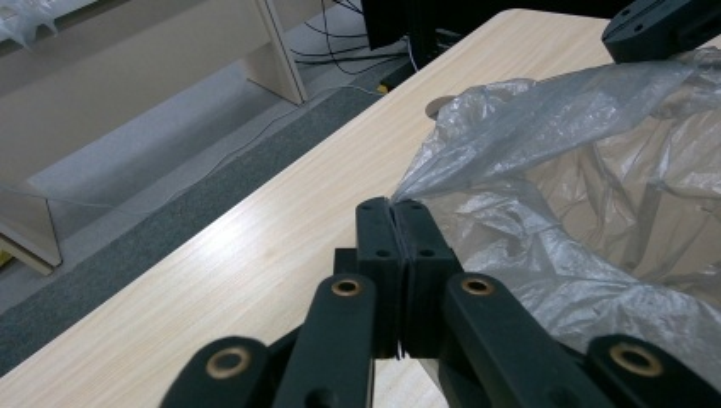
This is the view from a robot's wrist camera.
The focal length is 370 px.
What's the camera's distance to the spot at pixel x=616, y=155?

12.4 centimetres

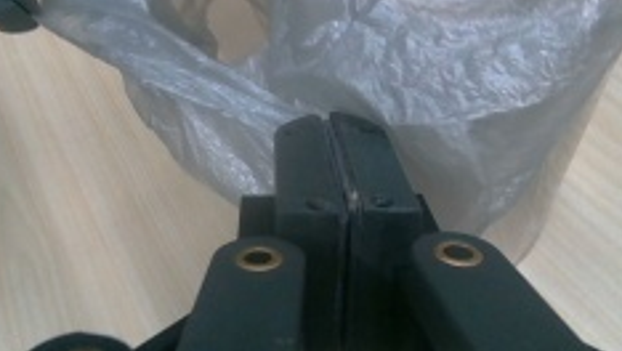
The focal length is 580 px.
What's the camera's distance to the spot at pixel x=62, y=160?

34.0 centimetres

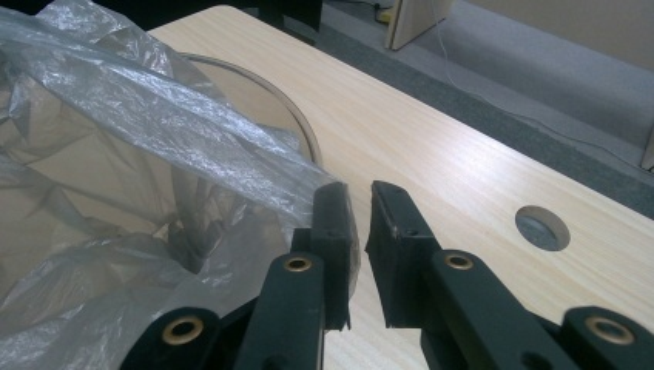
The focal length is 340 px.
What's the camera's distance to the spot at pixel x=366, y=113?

40.0 centimetres

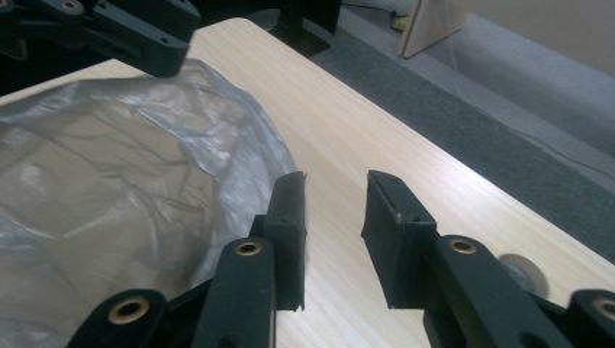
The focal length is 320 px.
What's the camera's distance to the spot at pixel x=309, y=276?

28.0 centimetres

